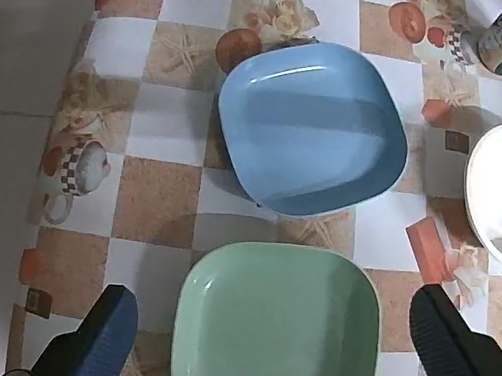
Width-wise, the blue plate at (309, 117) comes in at 14.2cm.
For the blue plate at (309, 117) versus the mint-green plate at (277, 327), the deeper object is the blue plate.
